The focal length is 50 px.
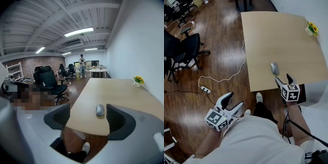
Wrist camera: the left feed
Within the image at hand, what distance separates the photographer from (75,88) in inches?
94.87

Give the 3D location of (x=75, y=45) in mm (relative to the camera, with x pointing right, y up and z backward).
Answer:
(-693, 3213, -3679)

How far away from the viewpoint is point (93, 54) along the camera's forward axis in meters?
5.417

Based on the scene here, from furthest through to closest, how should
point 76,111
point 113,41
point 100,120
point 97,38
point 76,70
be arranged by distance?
point 76,70
point 97,38
point 113,41
point 76,111
point 100,120

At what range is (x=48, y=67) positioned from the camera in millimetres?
1444

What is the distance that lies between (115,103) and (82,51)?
6500 millimetres

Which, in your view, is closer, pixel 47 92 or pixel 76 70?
pixel 47 92

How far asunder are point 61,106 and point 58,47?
19.664 ft

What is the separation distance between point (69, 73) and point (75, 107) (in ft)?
10.903

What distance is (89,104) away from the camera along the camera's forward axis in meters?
0.416

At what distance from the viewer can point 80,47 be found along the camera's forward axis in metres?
5.274

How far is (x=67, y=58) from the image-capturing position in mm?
6264

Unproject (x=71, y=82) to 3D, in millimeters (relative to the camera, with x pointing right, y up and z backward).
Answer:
(-658, -52, -3153)

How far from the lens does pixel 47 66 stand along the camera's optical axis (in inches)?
56.95

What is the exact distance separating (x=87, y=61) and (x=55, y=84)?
5.323 meters

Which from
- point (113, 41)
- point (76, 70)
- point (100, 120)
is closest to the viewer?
point (100, 120)

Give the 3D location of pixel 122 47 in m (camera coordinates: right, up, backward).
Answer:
(1.271, 1.138, -1.012)

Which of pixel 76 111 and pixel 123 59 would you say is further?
pixel 123 59

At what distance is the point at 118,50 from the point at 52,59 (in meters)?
6.484

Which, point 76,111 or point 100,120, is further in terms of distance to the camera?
point 76,111

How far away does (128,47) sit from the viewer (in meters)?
0.731

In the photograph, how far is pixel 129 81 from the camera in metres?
0.692

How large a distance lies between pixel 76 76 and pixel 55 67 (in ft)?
11.130
